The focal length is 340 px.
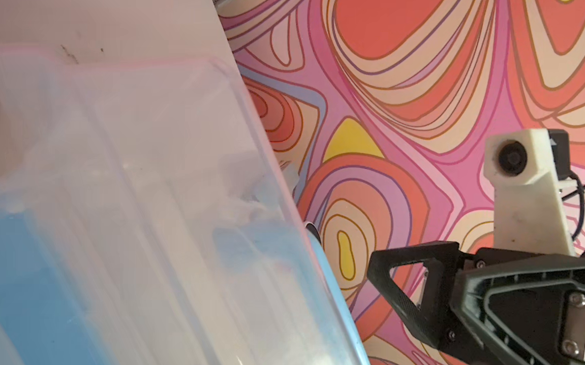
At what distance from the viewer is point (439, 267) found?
0.699ft

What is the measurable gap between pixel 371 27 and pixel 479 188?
317 millimetres

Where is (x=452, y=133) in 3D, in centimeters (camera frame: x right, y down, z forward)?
(27.2, -7.8, 54.9)

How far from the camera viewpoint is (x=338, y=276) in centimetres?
67.8

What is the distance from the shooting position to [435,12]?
535 mm

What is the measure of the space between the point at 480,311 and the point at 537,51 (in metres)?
0.518

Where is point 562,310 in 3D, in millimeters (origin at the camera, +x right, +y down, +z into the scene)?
(130, 58, 147)

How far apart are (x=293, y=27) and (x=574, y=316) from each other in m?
0.601

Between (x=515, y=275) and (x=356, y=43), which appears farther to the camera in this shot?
(x=356, y=43)

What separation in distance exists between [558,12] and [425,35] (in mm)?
192

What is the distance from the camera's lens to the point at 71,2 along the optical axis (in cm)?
35.8

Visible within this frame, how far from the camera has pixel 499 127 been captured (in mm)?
520

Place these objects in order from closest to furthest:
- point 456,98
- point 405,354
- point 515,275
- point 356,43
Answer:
point 515,275, point 456,98, point 356,43, point 405,354

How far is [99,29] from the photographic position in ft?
1.237

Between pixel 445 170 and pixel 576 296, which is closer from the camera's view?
pixel 576 296

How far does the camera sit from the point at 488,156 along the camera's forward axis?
0.209 m

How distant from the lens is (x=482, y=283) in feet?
0.447

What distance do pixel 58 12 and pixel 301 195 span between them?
17.41 inches

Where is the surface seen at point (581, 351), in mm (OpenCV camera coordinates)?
(133, 72, 138)

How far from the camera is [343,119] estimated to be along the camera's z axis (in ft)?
2.036

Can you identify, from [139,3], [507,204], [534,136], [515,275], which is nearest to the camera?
[515,275]

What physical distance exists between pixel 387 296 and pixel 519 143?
0.119 m
